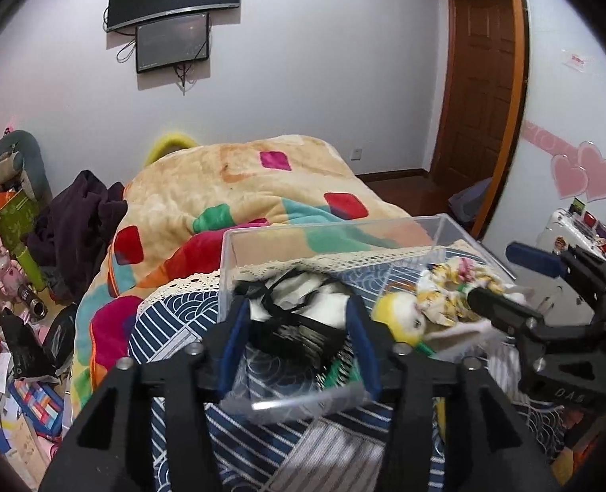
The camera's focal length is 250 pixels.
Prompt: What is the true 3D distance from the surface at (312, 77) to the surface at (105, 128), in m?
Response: 1.276 m

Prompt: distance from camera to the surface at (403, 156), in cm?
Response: 196.4 cm

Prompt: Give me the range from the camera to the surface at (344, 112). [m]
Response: 1.493 m

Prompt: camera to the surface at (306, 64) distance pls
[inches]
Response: 46.7 in

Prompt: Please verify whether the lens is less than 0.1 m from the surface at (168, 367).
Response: Yes

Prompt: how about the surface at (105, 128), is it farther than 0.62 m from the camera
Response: Yes

